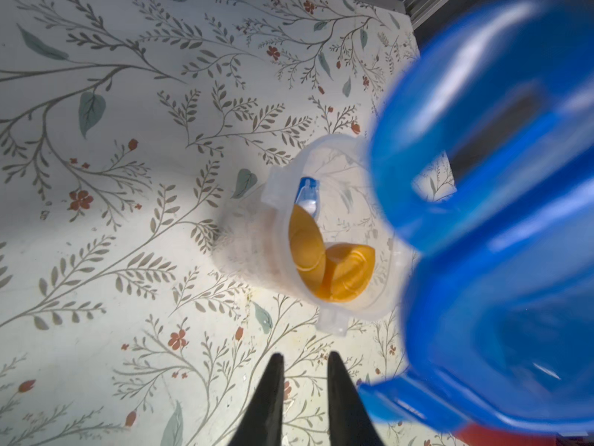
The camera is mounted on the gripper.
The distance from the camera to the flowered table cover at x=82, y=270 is 0.167 m.
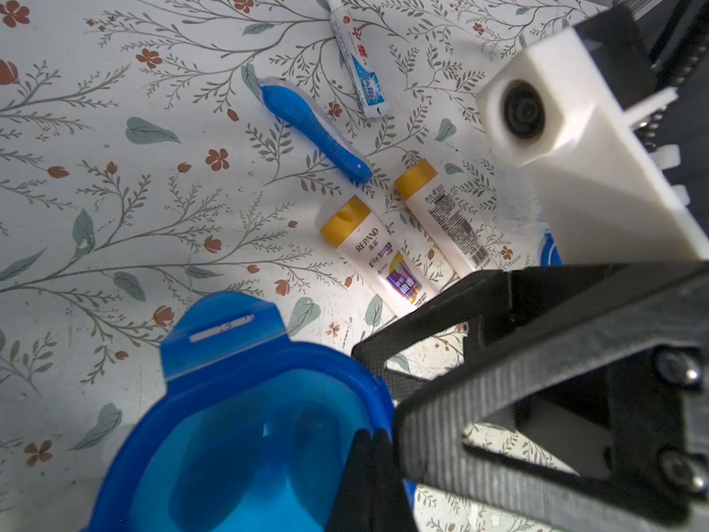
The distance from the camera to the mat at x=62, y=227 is 0.200 m.
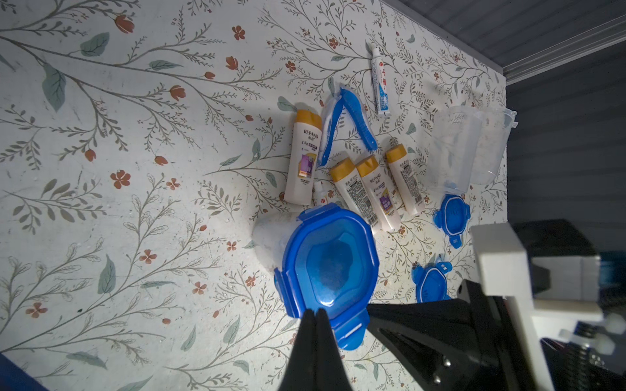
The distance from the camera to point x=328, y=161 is 0.335 m.
